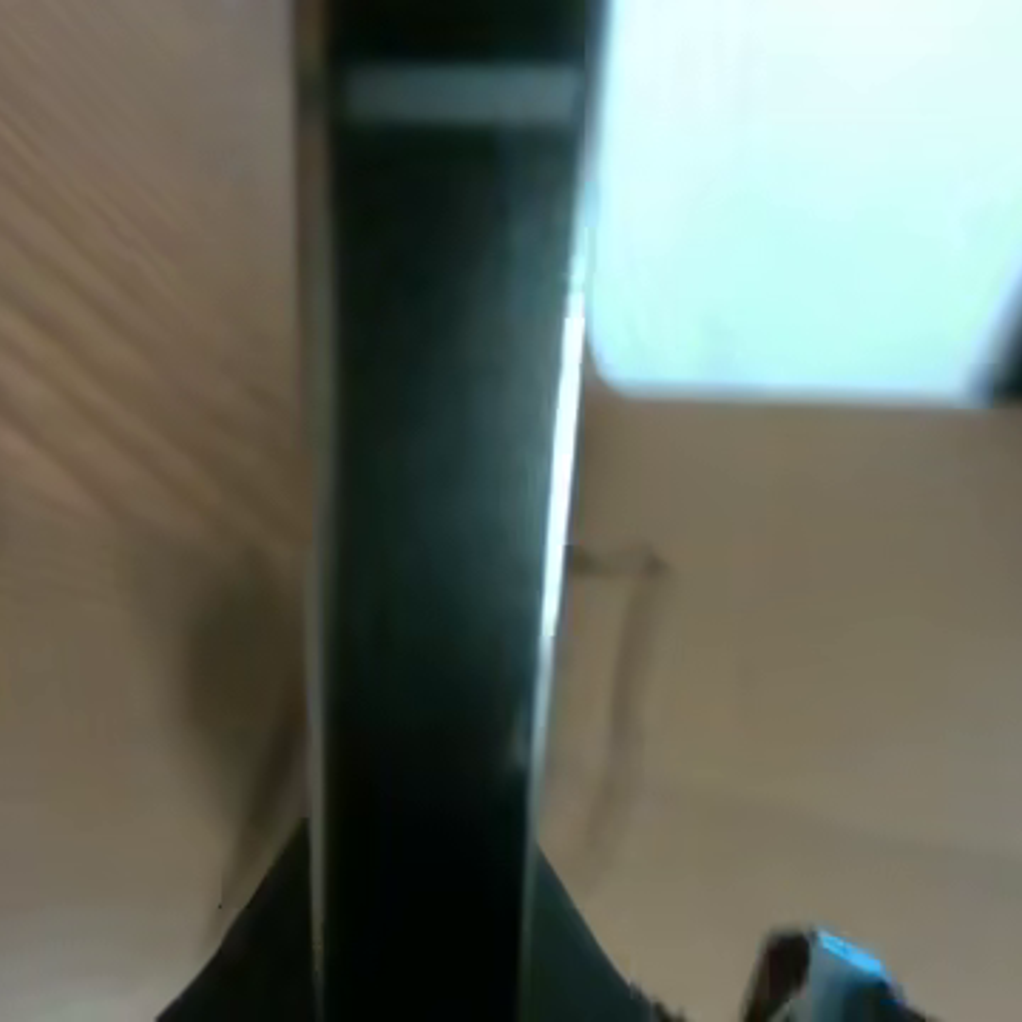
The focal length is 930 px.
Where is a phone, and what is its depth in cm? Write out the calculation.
Position in the image: (447, 424)
Edge pixels: (327, 507), (565, 513)
Span in the image = sqrt((565 - 327)^2 + (513 - 507)^2) = 238 px
Physical span: about 1.3 cm
Distance = focal length * physical span / span in the image = 930 * 1.3 / 238 = 5.1 cm
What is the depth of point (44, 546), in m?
0.278
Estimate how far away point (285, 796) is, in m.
0.438
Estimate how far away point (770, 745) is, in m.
0.918
